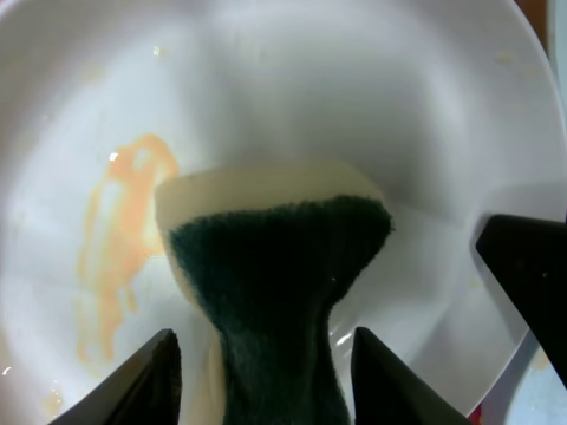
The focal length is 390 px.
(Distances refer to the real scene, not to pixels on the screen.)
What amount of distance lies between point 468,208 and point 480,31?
5.8cm

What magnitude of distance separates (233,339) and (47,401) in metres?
0.06

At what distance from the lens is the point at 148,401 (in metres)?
0.07

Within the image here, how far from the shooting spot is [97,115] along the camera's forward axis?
3.55 inches

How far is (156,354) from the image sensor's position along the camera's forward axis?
77 millimetres

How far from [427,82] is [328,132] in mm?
32

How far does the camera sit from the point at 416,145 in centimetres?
12.1

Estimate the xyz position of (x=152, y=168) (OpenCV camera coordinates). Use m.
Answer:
(-0.034, -0.011, 0.098)

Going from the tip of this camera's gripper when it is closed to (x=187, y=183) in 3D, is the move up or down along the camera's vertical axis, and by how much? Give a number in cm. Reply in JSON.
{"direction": "up", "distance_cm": 4.2}

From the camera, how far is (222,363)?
11.0 cm

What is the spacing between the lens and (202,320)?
11.5 centimetres

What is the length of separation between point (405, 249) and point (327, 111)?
5.7 centimetres

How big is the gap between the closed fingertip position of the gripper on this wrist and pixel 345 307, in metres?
0.05

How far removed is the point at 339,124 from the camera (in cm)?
11.1

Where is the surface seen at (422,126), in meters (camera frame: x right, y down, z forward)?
(0.042, -0.026, 0.119)

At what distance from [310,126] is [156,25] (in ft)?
0.15

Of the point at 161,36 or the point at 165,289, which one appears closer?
the point at 161,36

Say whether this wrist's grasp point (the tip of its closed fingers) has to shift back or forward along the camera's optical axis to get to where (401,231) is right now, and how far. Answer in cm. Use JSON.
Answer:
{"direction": "forward", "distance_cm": 3.6}

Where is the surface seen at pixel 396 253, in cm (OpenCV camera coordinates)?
(3.9, 1.4, 13.3)

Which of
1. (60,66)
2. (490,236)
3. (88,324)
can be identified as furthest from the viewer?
(490,236)

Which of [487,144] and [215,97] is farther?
[487,144]

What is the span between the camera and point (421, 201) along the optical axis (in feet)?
0.43

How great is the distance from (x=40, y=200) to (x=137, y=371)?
5.2cm

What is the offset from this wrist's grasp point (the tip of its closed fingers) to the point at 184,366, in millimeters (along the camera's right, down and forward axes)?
(-26, 14, 22)

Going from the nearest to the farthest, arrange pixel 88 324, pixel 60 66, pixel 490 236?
pixel 60 66, pixel 88 324, pixel 490 236

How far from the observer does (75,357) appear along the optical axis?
10.8 cm
